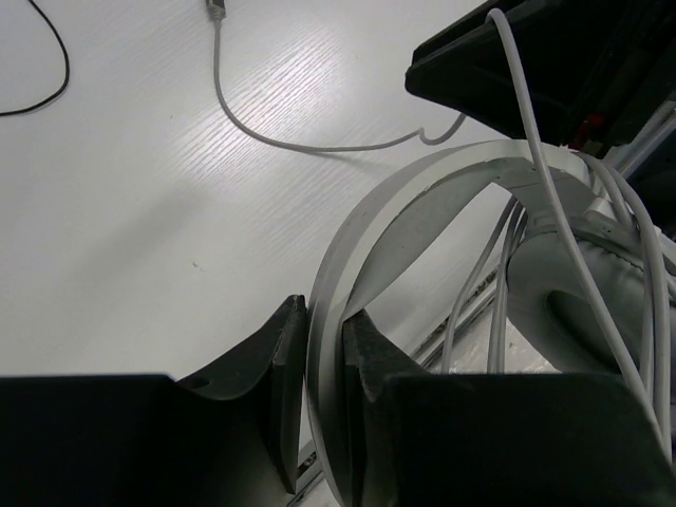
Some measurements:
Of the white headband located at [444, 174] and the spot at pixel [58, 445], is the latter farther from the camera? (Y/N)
N.
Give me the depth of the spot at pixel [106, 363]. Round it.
35 cm.
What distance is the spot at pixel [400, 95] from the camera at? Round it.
40 cm.
